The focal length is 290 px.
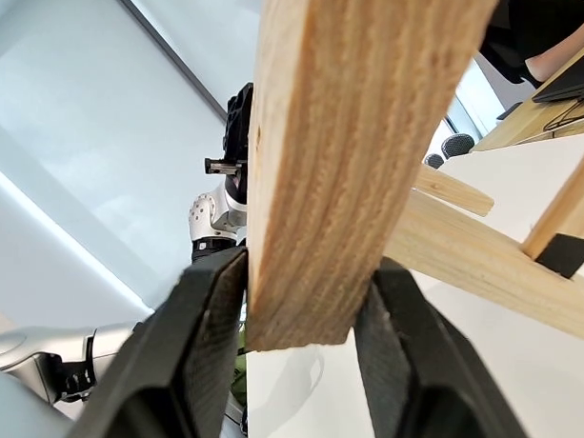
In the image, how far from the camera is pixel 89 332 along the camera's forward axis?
34.3 centimetres

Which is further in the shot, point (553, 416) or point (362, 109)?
point (553, 416)

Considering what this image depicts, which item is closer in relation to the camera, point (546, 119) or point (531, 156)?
point (531, 156)

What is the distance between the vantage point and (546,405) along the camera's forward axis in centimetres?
21.1

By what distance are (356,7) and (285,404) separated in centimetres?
48.8

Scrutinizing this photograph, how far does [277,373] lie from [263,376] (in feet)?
0.130

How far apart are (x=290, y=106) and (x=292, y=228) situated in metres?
0.025

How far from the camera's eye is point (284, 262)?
0.226ft

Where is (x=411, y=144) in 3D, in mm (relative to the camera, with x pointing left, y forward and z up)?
(-25, 60, 15)

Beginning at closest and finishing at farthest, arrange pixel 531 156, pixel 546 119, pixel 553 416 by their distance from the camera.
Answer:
pixel 553 416 < pixel 531 156 < pixel 546 119

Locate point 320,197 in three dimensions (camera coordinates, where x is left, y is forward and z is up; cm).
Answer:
(-0.6, 6.3, 0.5)

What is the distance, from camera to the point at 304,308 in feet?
0.253

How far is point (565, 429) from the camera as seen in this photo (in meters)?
0.191

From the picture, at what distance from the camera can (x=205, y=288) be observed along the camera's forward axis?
6.7 cm

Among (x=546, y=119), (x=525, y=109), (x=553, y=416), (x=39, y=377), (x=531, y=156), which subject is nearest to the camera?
(x=553, y=416)

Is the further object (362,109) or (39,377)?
(39,377)

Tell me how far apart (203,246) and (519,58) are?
1.147m

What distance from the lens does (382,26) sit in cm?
5.1

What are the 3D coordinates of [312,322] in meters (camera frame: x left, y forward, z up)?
(-0.006, 0.080, -0.029)

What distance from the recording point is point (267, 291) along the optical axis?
0.073m

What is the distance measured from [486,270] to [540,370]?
0.206 metres

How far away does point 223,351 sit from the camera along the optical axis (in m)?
0.071

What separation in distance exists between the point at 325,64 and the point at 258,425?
1.667 feet
